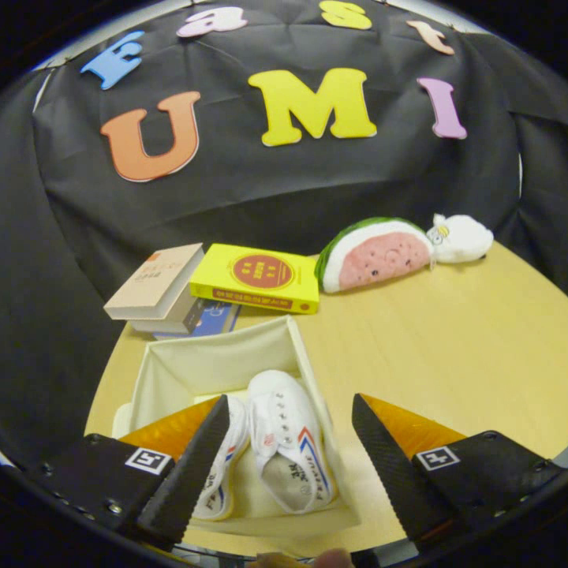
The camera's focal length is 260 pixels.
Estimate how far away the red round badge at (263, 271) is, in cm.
57.7
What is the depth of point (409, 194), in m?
0.746
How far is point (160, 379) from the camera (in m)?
0.271
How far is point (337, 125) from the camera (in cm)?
59.8
